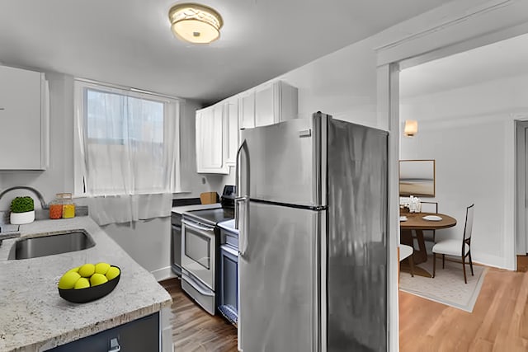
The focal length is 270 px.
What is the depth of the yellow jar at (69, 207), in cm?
263.4
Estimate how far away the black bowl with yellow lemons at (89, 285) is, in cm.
97.9
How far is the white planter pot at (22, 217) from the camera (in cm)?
229.7
